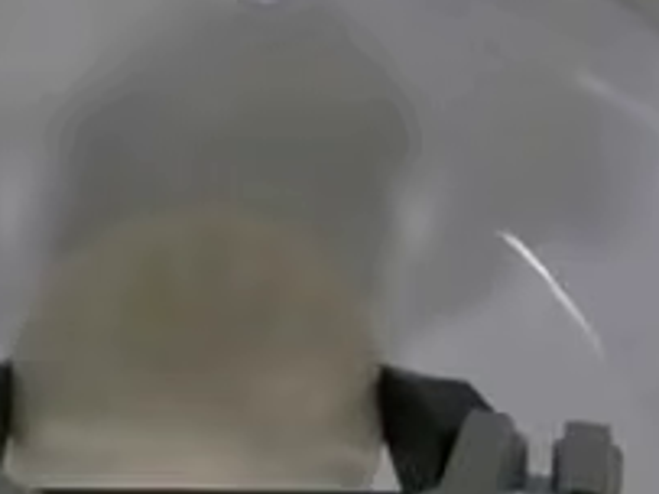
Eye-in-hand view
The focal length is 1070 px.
<question>Report the depth value at point (x=592, y=261). A rough figure will do.</question>
<answer>259 mm</answer>
<question>Compute the depth of point (x=443, y=307) in camera coordinates. A rough figure will do.</question>
<answer>255 mm</answer>
<question>Q: distance between point (x=193, y=4) and point (x=592, y=261)? A rough figure will do.</question>
<answer>109 mm</answer>
<question>Not the pixel distance, the real one: how far is point (x=443, y=307) from point (x=634, y=212)? A rough figure will do.</question>
<answer>48 mm</answer>
<question>For this image, determine the depth of point (x=115, y=199). A rough figure will do.</question>
<answer>238 mm</answer>
<question>So how far away from us is point (x=572, y=290) in this picture? A rough figure will do.</question>
<answer>259 mm</answer>
<question>Point (x=115, y=199) is how far from point (x=654, y=271)? A rough figure will do.</question>
<answer>124 mm</answer>
